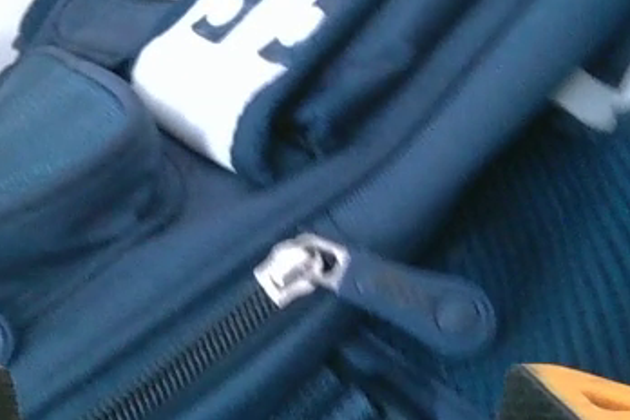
How far is the backpack at (415, 85) from the fingertips, broken down into sideways, up-down and forward-back in centimetres?
3.6 right; 1.0 up; 9.2 forward
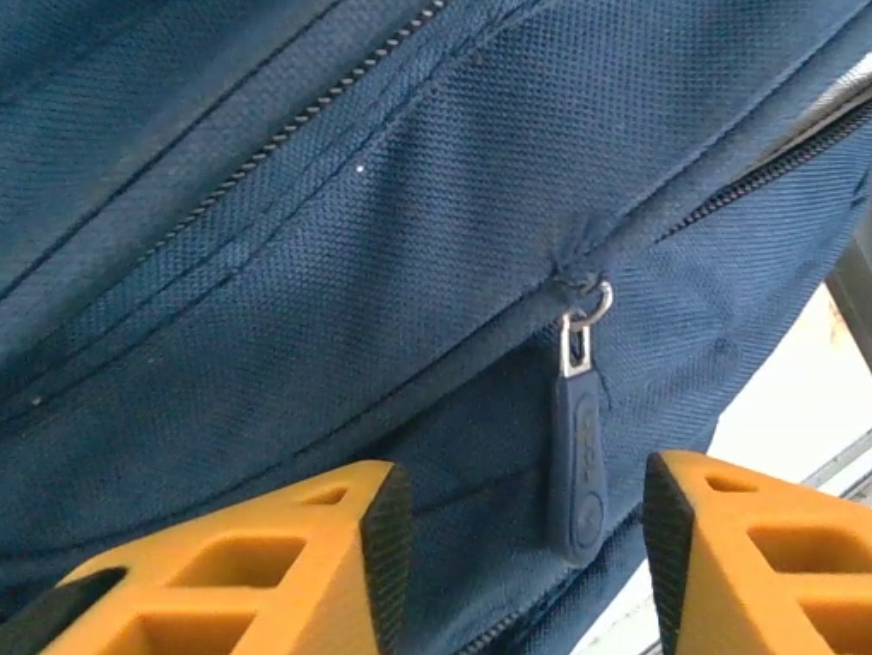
How far is the backpack at (344, 117) from the fingertips, broken down into sideways, up-down and forward-back in centimetres?
2.4 left; 4.9 up; 1.4 forward
